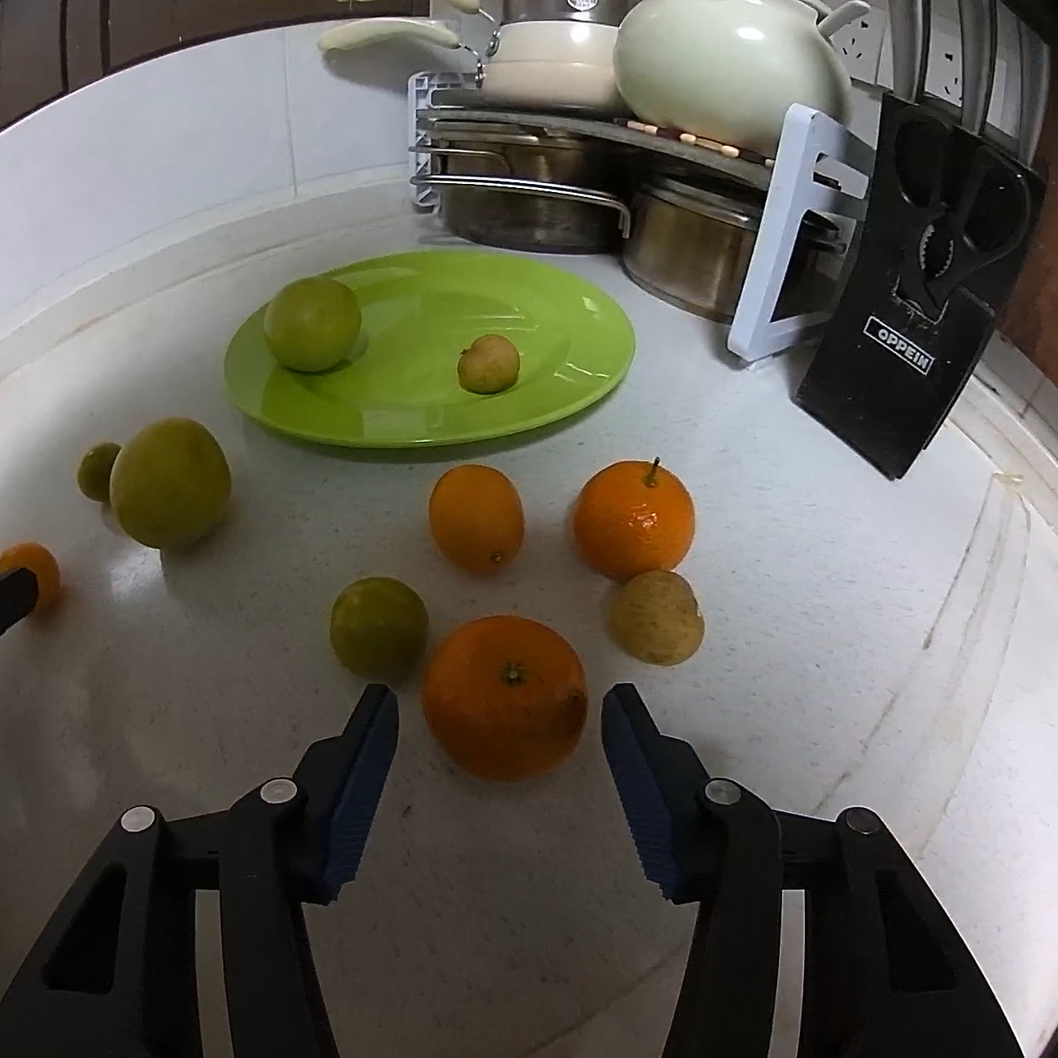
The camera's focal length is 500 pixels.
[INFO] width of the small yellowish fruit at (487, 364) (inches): 1.1
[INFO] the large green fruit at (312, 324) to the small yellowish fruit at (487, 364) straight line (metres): 0.087
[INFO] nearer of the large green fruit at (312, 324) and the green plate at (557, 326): large green fruit
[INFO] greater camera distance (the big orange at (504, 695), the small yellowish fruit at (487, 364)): small yellowish fruit
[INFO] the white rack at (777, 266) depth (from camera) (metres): 0.201
